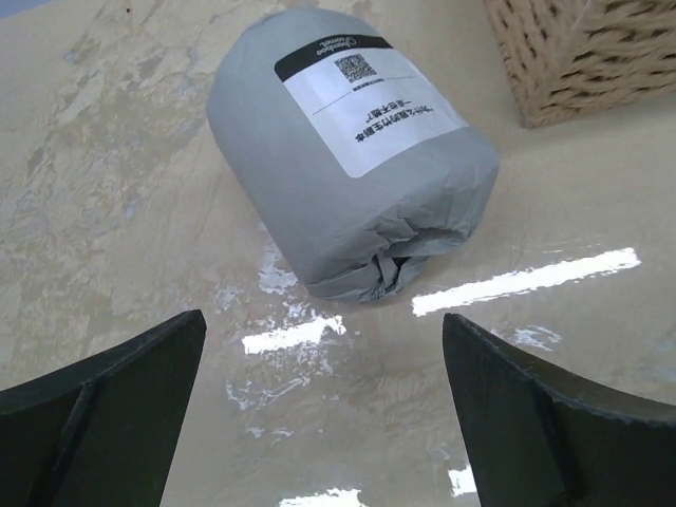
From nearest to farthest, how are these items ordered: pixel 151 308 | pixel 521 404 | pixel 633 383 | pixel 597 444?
1. pixel 597 444
2. pixel 521 404
3. pixel 633 383
4. pixel 151 308

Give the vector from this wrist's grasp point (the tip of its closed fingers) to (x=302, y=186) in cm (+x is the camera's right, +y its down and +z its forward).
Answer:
(-0.9, -5.4, 2.4)

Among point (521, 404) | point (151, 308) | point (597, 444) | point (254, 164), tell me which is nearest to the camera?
point (597, 444)

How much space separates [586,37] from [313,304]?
19.6cm

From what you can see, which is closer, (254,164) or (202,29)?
(254,164)

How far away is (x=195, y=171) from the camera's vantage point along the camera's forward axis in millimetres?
292

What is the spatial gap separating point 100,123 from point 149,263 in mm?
123

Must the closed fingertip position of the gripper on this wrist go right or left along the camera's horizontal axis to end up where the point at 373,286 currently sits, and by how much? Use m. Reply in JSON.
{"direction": "right", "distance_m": 0.023}

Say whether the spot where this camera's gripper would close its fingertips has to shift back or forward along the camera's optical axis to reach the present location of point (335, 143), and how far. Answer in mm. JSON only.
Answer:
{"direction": "forward", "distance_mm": 19}

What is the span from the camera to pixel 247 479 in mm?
247

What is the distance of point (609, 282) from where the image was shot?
0.235 meters

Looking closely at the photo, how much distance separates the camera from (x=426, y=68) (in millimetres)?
278

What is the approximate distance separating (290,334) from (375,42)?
0.171 m

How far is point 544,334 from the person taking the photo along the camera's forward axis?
0.236m

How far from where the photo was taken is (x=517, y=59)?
0.246 m

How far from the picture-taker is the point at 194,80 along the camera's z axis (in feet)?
1.005

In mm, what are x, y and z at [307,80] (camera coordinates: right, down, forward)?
(-16, -75, 174)

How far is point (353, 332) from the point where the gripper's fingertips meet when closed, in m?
0.108

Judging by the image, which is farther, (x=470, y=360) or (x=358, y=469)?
(x=358, y=469)

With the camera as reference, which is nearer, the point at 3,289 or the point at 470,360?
the point at 470,360

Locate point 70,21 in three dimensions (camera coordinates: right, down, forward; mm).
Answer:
(-227, -194, 337)

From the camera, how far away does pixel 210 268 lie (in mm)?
276

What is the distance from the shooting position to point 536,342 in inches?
9.28

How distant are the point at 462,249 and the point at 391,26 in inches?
6.56

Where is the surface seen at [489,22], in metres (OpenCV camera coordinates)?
(0.098, -0.159, 0.277)

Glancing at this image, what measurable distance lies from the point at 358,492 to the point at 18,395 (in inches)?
8.07

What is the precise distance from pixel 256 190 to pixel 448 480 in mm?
190
